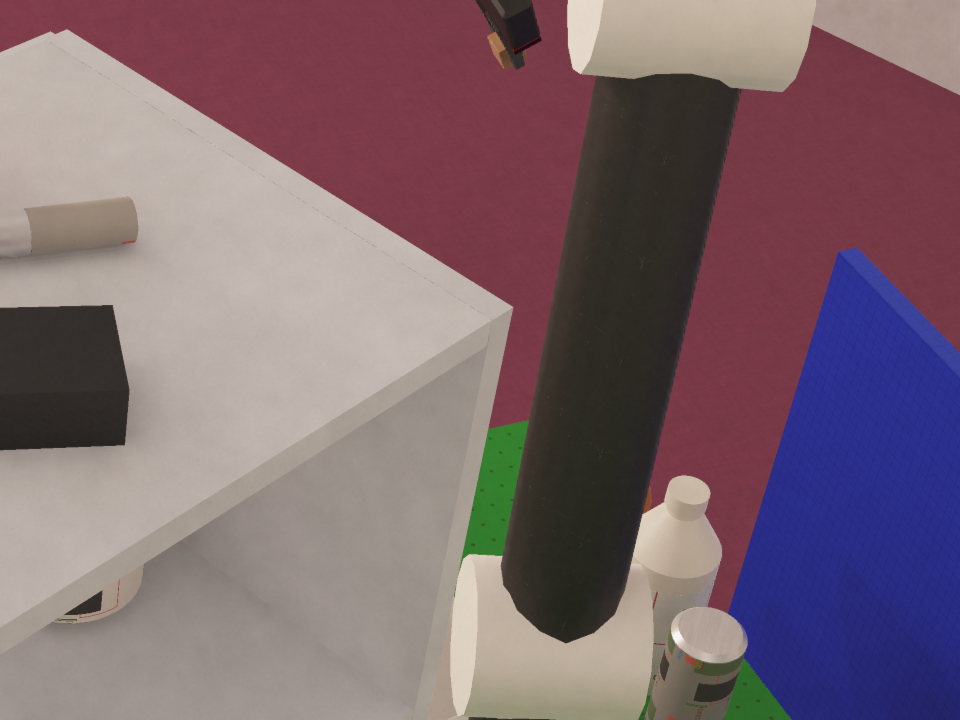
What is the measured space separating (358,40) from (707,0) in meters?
2.703

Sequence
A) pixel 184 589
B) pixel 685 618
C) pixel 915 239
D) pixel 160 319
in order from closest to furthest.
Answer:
1. pixel 160 319
2. pixel 184 589
3. pixel 685 618
4. pixel 915 239

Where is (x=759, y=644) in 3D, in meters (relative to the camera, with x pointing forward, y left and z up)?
(2.291, -0.266, -0.270)

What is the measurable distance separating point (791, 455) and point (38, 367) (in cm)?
141.4

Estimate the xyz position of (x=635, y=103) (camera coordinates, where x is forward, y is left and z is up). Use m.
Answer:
(1.302, -0.084, 0.139)

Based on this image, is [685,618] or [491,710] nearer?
[491,710]

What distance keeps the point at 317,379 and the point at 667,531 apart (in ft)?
2.685

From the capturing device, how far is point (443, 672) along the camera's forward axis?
68.85 inches

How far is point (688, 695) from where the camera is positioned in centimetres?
163.6

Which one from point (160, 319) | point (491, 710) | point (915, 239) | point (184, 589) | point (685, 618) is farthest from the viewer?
point (915, 239)

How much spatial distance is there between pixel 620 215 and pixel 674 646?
40.1 cm

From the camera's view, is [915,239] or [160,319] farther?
[915,239]

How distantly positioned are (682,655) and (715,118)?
17.87 inches

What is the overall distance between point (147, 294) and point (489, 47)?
10.099 ft

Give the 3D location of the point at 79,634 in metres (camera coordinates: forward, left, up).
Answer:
(1.089, 0.181, -0.124)

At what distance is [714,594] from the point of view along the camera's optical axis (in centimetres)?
301.1

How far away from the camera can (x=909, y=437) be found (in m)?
2.023

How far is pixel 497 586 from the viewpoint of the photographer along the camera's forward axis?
59.48 inches

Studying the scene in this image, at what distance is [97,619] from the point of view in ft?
3.603

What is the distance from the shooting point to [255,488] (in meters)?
0.865

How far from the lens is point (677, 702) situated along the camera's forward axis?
1.643m

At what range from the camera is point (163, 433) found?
86.4 cm

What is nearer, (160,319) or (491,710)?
(160,319)
